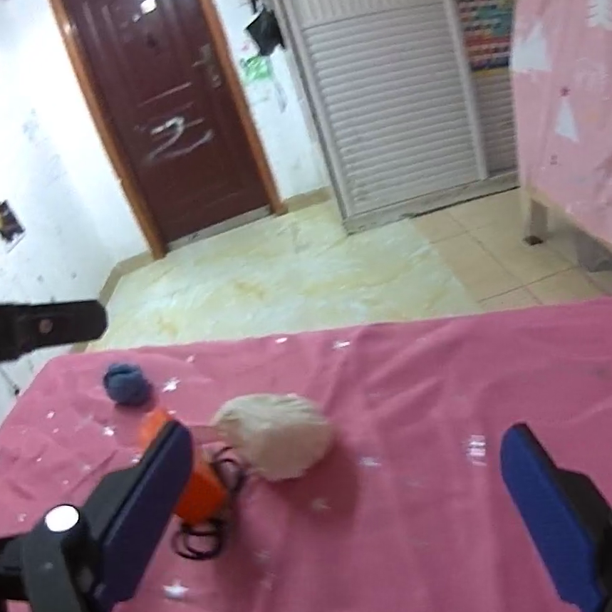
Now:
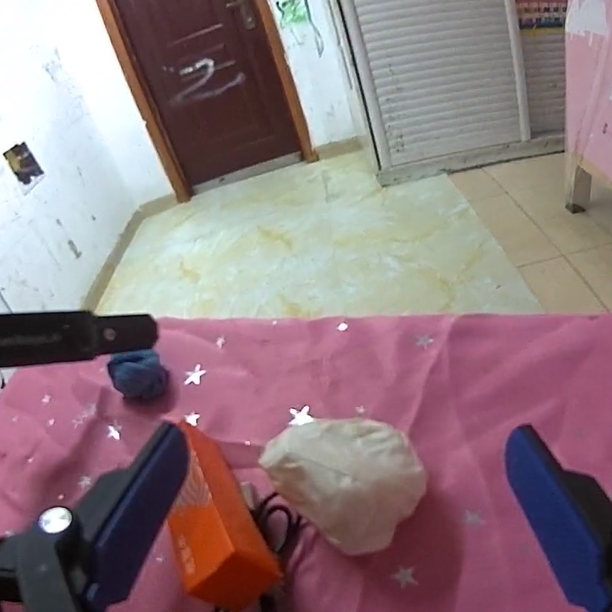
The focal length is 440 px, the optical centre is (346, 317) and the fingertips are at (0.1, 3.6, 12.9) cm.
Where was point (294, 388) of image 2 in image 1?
[245, 386]
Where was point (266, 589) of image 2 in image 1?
[217, 512]
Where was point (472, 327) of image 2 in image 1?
[381, 331]
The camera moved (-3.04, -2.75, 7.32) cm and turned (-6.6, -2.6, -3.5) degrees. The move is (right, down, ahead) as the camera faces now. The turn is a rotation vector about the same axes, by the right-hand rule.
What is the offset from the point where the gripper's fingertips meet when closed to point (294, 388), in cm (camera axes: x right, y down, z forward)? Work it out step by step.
Same point in image 1: (245, 386)
Lens distortion: small
With the camera's turn undone = (245, 386) rotated by (6.6, 2.6, 3.5) degrees = (264, 329)
Disparity in y = 329 - 388 = -59 px
Pixels from centre = 329 - 317 = 12 px
Depth = (focal length × move down - pixels from centre × move ahead) / disparity = (440 × (-2.75) - 12 × 7.32) / (-59) = (-1210 - 87.84) / (-59) = -1297.84 / (-59) = 22.0 cm
Right of the camera = (x - centre x) × depth / focal length = (294 - 346) × 22.0 / 440 = -2.6 cm
Down from the camera = (y - centre y) × depth / focal length = (388 - 317) × 22.0 / 440 = 3.5 cm
From the fingertips = (right, down, depth) - fingertips = (-2.6, 3.5, 22.0) - (0.1, 3.6, 12.9) = (-2.7, -0.1, 9.1) cm
Is that point where the fingertips would close? no
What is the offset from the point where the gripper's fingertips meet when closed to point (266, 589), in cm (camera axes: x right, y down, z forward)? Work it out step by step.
Same point in image 1: (217, 512)
Lens distortion: too large to triangulate
Depth by eye ≈ 13.3 cm
Right of the camera ≈ -2.9 cm
Down from the camera ≈ 9.7 cm
From the fingertips = (right, down, depth) - fingertips = (-2.9, 9.7, 13.3) - (0.1, 3.6, 12.9) = (-3.0, 6.1, 0.4) cm
Is that point where the fingertips would close? no
